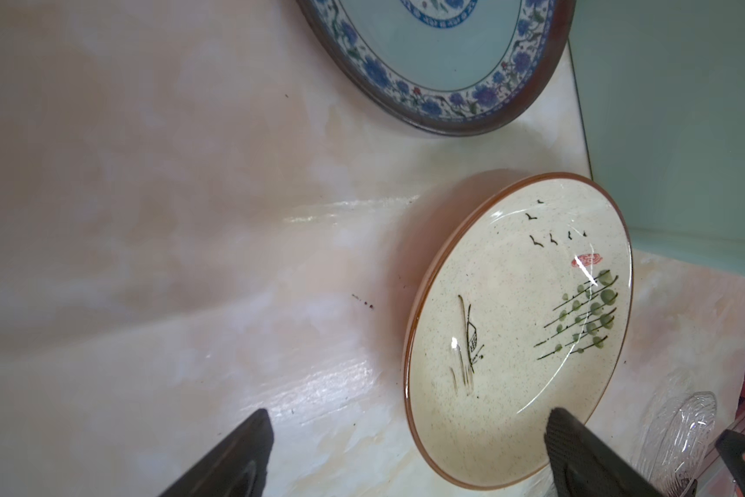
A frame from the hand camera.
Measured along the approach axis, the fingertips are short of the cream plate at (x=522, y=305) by 0.11 meters.
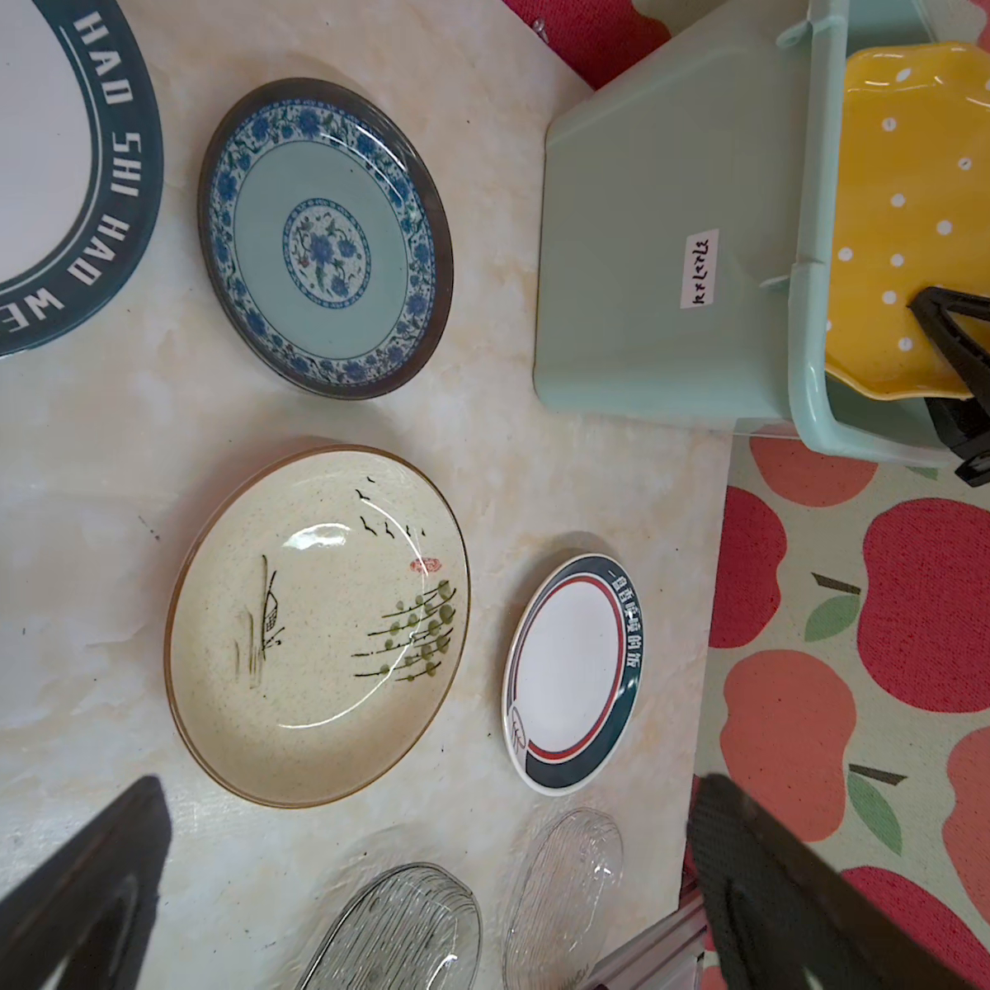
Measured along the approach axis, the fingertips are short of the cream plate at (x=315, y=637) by 0.18 meters.
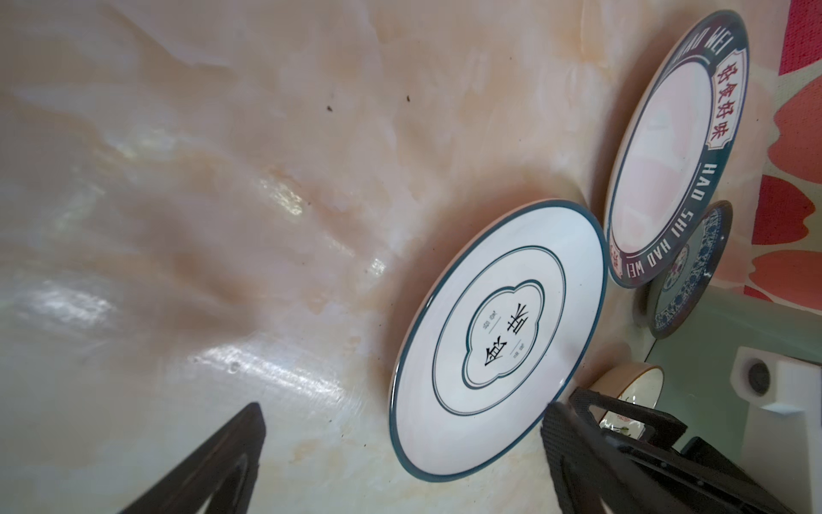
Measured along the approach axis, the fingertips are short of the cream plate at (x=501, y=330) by 0.08 meters.
